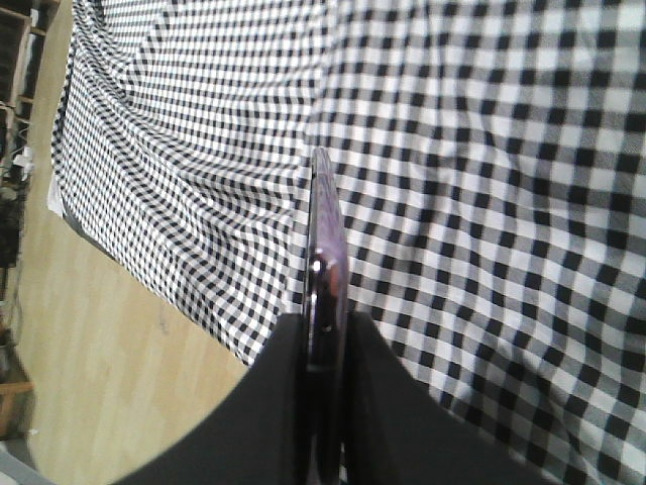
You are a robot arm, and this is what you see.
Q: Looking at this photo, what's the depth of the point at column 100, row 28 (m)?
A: 1.043 m
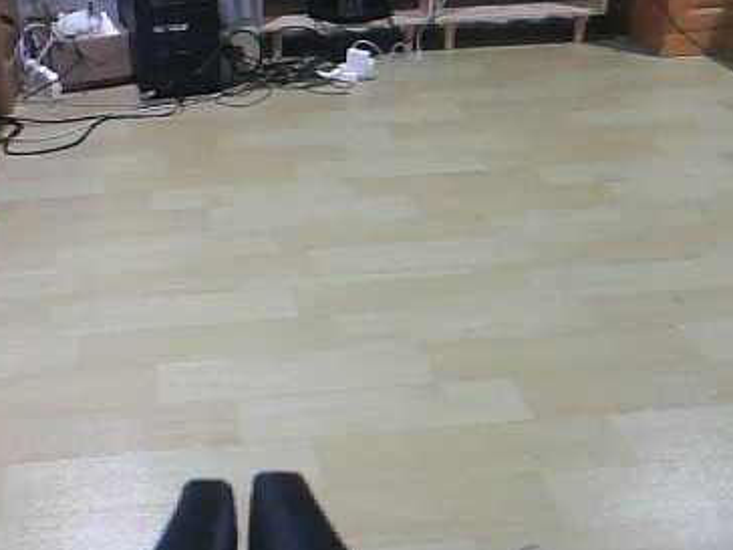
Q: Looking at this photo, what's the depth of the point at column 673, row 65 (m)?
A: 3.252 m
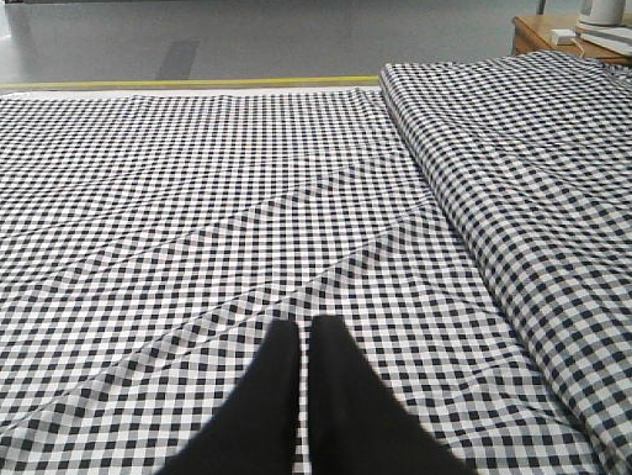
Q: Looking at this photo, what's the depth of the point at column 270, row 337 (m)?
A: 0.105 m
